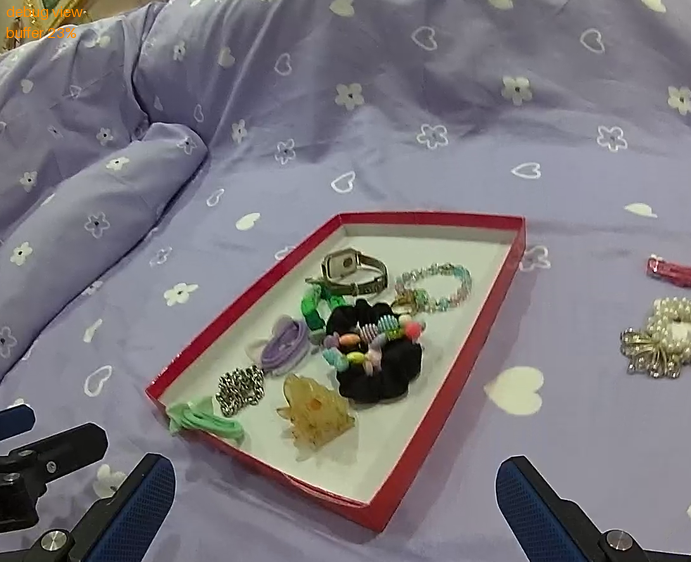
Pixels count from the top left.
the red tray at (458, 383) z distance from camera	20.9 centimeters
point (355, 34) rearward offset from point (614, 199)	17.2 centimeters
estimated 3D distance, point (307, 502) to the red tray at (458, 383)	10.6 centimeters
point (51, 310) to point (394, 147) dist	56.3 centimeters
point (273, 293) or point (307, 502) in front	Point (307, 502)
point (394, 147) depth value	51.3 centimeters
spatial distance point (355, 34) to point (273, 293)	41.5 centimeters
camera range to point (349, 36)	50.5 centimeters
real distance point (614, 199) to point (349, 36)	42.1 centimeters
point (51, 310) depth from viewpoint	47.9 centimeters
